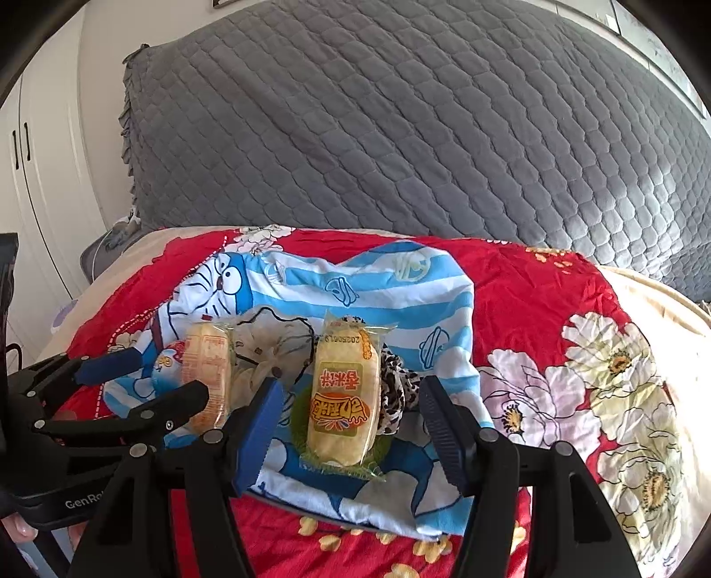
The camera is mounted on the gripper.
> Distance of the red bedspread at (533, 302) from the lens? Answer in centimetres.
About 26.1 centimetres.
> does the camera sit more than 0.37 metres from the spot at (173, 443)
no
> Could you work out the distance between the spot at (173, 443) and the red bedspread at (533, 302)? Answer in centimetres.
Roughly 37.0 centimetres in a straight line.
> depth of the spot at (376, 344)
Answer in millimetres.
150 millimetres from the camera.
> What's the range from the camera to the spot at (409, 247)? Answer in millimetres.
The camera is 258 millimetres from the spot at (409, 247).
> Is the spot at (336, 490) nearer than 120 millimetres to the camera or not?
no
